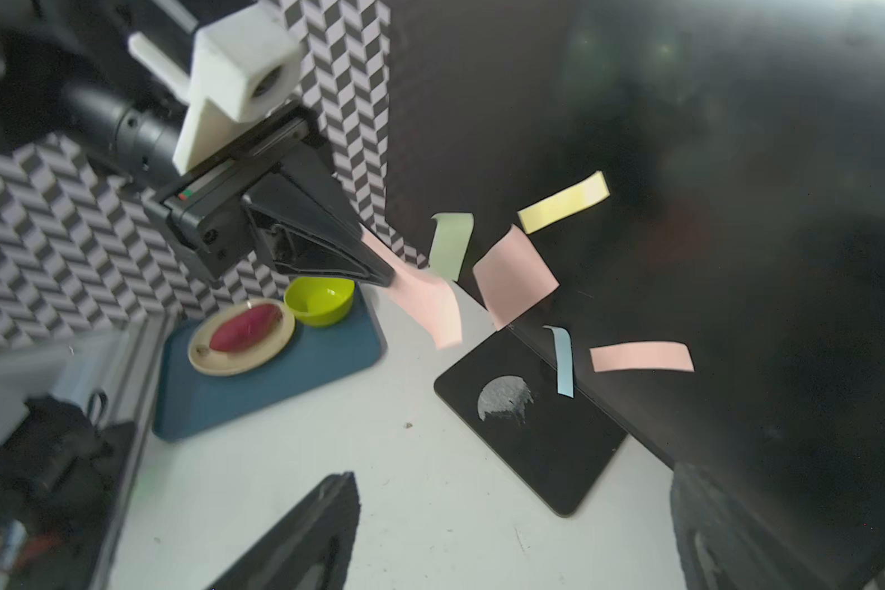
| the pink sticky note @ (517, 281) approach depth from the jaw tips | 0.258 m |
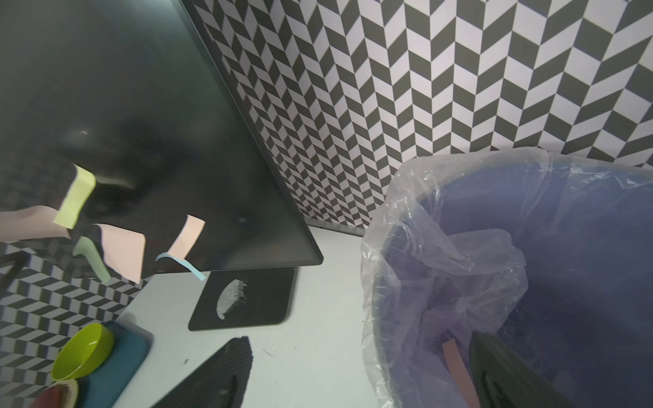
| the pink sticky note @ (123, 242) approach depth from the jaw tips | 0.212 m |
